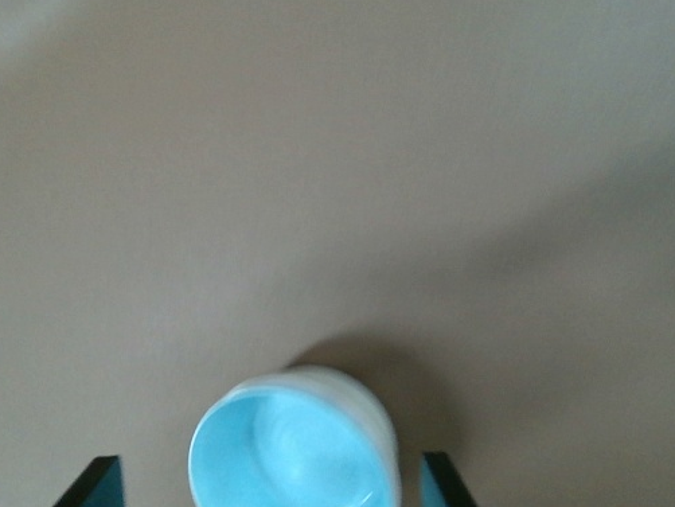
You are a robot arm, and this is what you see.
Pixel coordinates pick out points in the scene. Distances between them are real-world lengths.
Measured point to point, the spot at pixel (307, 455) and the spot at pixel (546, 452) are 5.2 in apart.
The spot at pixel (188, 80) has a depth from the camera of 12.1 in.
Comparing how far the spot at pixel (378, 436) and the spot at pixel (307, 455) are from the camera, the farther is the spot at pixel (307, 455).
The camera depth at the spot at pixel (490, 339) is 11.1 in.
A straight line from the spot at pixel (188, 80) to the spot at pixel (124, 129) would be 2.1 in long.
